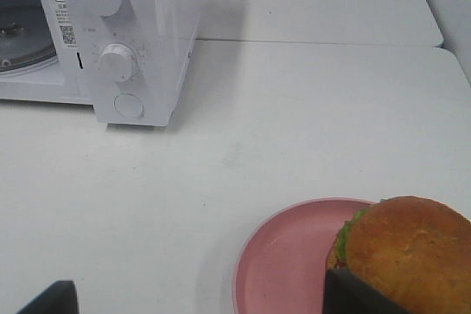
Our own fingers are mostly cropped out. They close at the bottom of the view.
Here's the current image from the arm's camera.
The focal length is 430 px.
Prompt: Determine how far the end effector tips are from the burger at <406, 259>.
Response: 22.6cm.

Prompt: In the direction the gripper is pointing, how far off is the pink plate at <280, 302>?
Response: About 21.9cm.

Prompt: Is the pink plate at <280, 302> leftward or rightward of the gripper?
Response: From what I can see, right.

